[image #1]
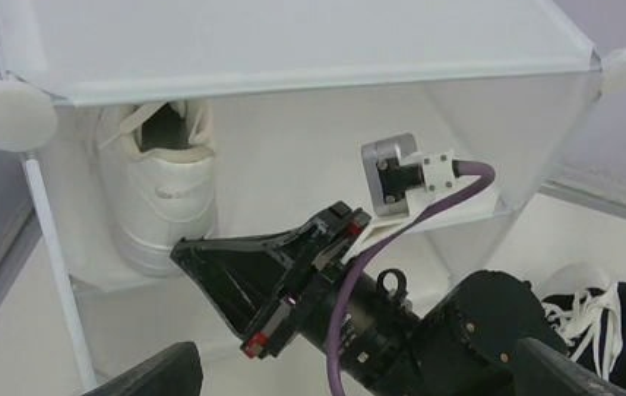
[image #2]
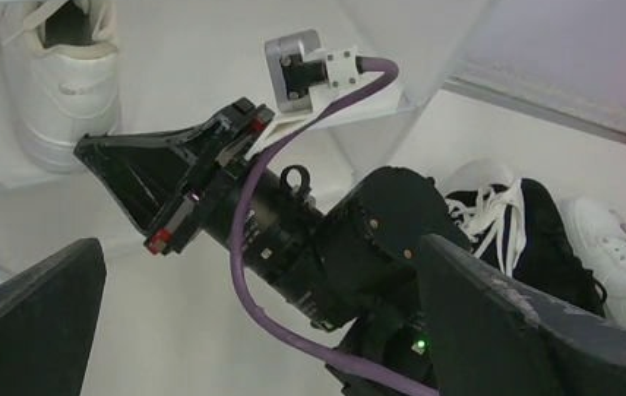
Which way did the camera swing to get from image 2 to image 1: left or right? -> left
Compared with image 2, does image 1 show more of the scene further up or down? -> up
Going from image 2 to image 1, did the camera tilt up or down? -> up
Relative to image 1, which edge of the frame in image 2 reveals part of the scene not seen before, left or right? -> right
